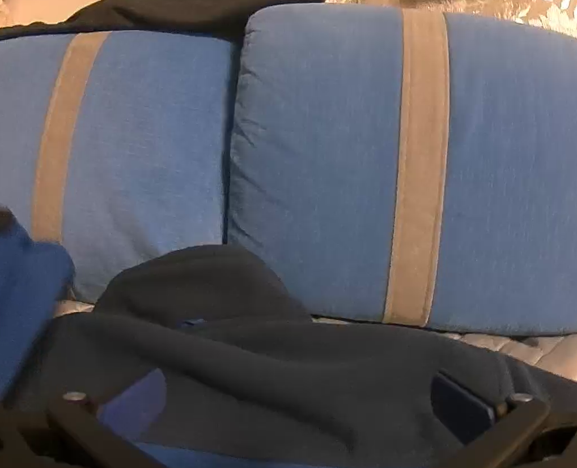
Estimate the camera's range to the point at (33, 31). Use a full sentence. The camera's distance to the point at (33, 31) comes out to 424 mm.
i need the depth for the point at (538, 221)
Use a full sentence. The camera is separated from the point at (538, 221) by 333 mm.
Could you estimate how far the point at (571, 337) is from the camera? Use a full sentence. From the lens, the point at (571, 337) is about 338 mm away.
